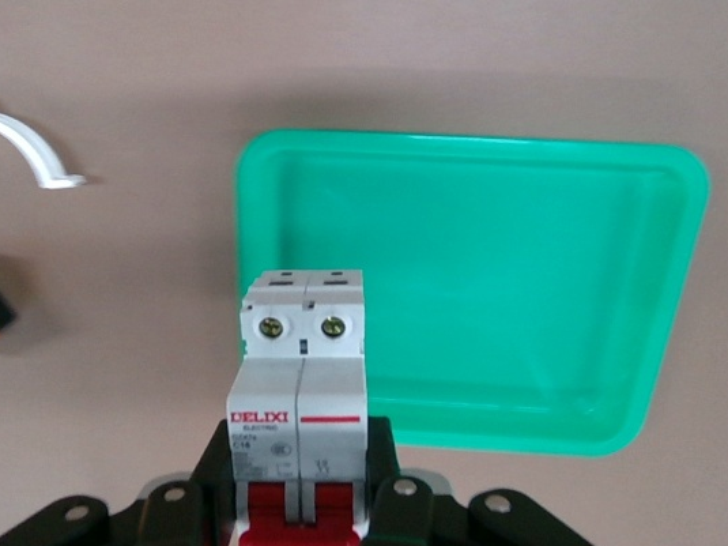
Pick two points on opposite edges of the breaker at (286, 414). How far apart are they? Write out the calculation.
Real size ≈ 3.5 cm
Endpoints: (227, 414), (366, 414)
Size in the image = 366 - 227 = 139 px
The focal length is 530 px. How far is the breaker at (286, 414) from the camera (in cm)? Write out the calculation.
Distance = focal length · real size / size in the image = 530 · 3.5 / 139 = 13.3 cm
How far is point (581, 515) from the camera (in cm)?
50.6
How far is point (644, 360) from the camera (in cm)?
41.6
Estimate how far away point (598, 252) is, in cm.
40.8
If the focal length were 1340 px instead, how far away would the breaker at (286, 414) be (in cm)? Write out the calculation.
Distance = focal length · real size / size in the image = 1340 · 3.5 / 139 = 33.7 cm
